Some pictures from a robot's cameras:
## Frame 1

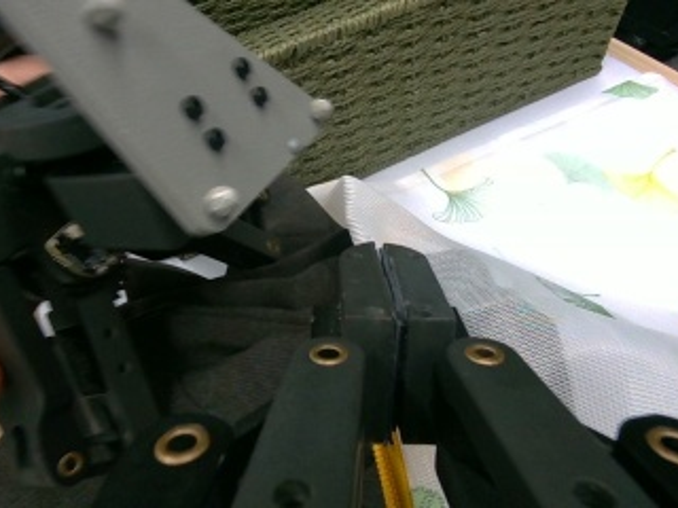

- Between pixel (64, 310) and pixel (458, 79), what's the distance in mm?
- Approximately 294 millimetres
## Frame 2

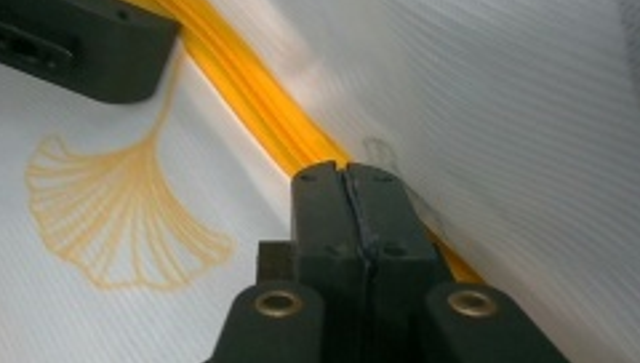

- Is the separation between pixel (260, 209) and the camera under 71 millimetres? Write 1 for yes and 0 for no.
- 0
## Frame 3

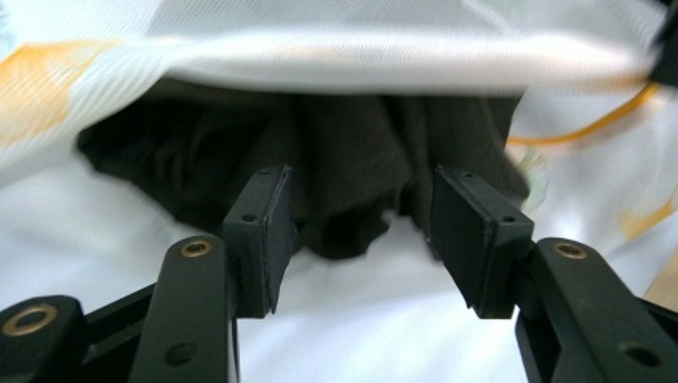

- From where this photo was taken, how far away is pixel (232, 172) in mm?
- Approximately 136 millimetres
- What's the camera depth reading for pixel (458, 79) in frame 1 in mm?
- Approximately 317 millimetres
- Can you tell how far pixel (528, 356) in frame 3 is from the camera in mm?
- Approximately 64 millimetres
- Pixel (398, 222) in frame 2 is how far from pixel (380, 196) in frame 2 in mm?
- Approximately 9 millimetres
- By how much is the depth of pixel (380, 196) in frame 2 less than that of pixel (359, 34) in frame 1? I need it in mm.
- 166 millimetres
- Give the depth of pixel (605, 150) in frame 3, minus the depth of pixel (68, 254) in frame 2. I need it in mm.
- 127 millimetres
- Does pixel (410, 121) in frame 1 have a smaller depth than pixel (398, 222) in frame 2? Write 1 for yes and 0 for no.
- 0
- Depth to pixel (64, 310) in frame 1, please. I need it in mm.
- Approximately 94 millimetres
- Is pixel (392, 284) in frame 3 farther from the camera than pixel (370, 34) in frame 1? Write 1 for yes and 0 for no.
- 0
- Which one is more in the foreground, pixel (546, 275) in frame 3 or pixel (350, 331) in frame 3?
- Pixel (546, 275) in frame 3
